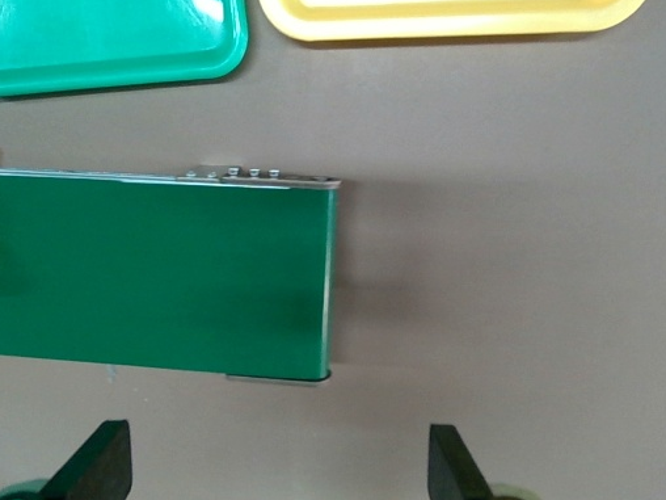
How far back is the surface at column 605, row 370 relative to the surface at column 321, row 200, as seen by the camera in centimetres? 9.6
Determine the distance from the surface at column 605, row 370 to the dark-green conveyor belt at pixel column 157, row 276. Report lengths in centimetres. 38.5
which is nearer, the surface at column 245, row 226 or the surface at column 446, row 358 surface at column 245, row 226
Tell me how far into the scene the dark-green conveyor belt at pixel column 157, row 276 sits, measured from the camera. Report lengths in centimetres. 37.2
